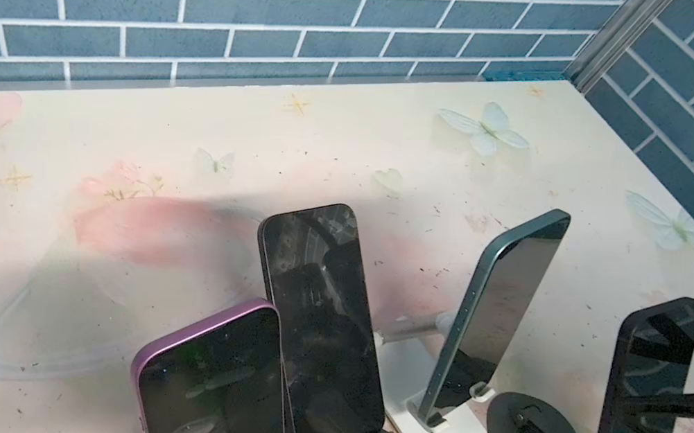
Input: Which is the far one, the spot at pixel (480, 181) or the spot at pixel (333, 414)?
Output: The spot at pixel (480, 181).
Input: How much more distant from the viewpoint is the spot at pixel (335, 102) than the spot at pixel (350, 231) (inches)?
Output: 11.4 inches.
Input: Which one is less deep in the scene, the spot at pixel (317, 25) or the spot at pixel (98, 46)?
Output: The spot at pixel (98, 46).
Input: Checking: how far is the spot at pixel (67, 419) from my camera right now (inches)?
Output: 11.0 inches.
